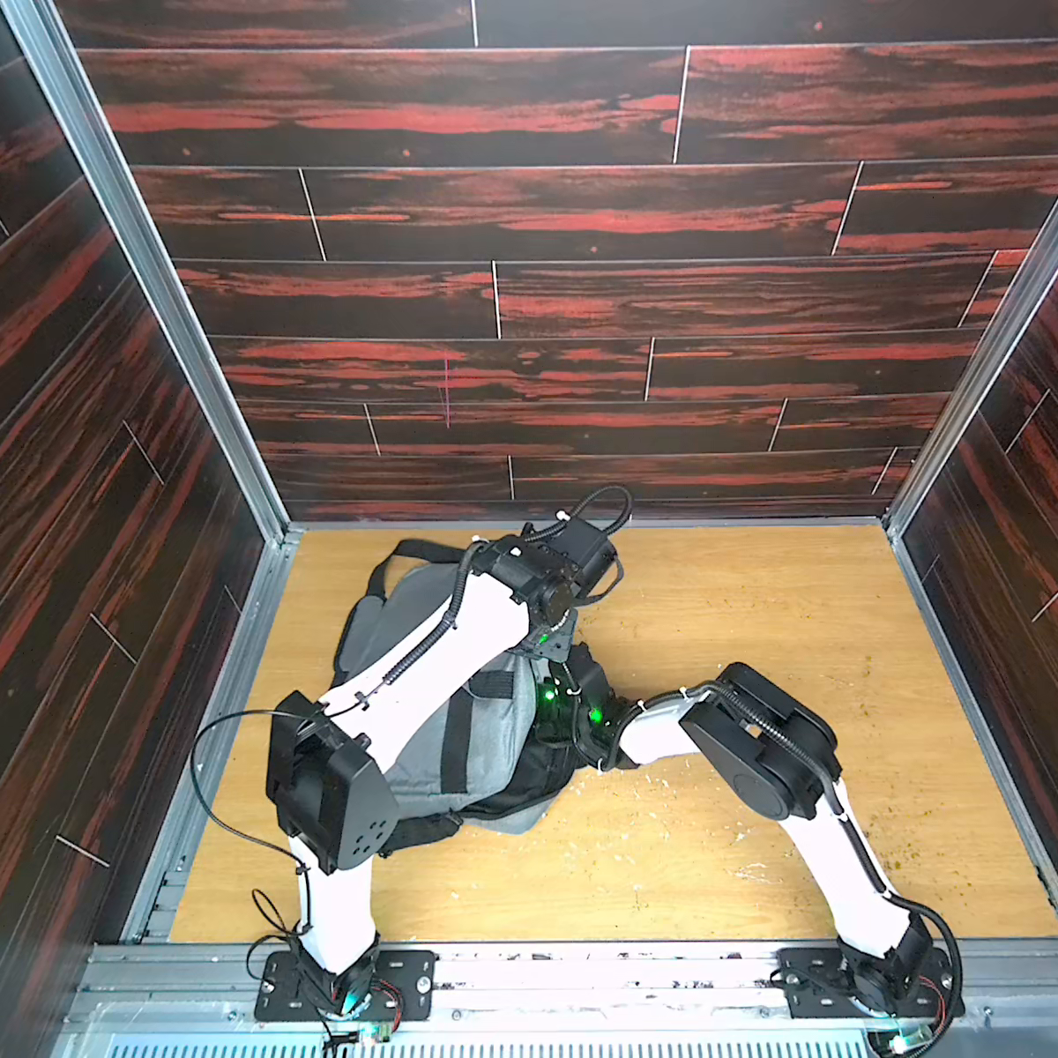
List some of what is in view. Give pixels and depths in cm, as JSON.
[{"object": "aluminium front rail", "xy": [612, 1001], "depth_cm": 73.9}]
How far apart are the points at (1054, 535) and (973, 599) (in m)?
0.194
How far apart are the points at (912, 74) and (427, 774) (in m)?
0.976
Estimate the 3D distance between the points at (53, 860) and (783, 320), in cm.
114.1
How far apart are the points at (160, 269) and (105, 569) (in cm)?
40.8
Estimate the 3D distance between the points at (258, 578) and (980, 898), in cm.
123.2
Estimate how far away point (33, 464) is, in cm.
68.7
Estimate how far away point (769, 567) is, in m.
1.165
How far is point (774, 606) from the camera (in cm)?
110.8
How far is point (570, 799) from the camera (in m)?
0.897
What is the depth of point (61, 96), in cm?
71.3
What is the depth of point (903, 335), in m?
0.958
